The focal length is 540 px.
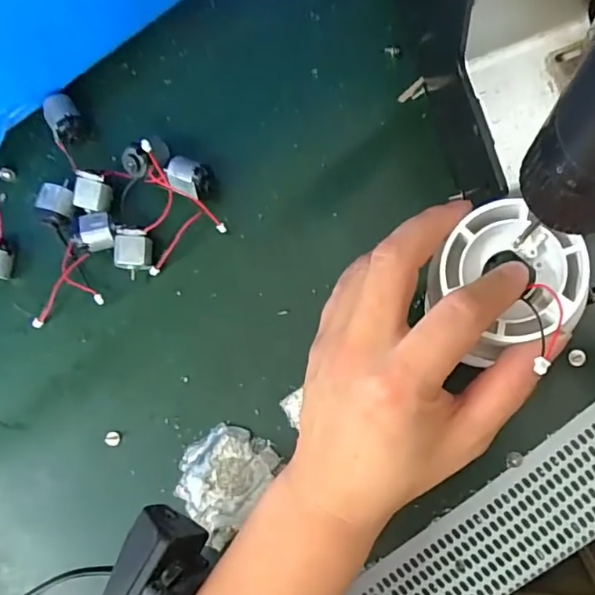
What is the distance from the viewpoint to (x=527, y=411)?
26.5 cm

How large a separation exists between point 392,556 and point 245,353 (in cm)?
13.7

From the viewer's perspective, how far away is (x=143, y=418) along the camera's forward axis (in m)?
0.315

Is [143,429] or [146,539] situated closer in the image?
[146,539]

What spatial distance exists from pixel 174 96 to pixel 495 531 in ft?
0.983

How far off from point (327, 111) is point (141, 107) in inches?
4.25

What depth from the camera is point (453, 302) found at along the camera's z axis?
17.9cm

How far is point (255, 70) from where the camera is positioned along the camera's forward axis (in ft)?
1.081

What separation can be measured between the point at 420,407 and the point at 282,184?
176 millimetres

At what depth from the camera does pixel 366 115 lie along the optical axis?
0.312 metres

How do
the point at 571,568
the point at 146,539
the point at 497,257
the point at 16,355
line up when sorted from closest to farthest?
the point at 497,257, the point at 146,539, the point at 571,568, the point at 16,355

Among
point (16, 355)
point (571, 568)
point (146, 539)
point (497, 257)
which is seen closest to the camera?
point (497, 257)

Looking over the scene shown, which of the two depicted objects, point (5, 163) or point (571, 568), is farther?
point (5, 163)

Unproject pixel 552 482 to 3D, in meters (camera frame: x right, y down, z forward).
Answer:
(0.130, 0.094, 0.257)

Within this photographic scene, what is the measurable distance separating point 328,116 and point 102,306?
0.552 ft

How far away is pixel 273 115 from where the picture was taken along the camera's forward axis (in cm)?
32.4

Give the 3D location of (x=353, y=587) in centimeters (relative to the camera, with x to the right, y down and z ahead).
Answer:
(3.0, 15.6, 27.1)

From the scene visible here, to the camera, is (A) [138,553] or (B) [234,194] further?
(B) [234,194]

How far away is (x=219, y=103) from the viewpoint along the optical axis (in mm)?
331

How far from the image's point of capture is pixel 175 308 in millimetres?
320

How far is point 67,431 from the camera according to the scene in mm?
324

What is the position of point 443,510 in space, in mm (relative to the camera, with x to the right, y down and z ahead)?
(77, 112, 267)

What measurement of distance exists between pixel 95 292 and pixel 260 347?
0.331 ft
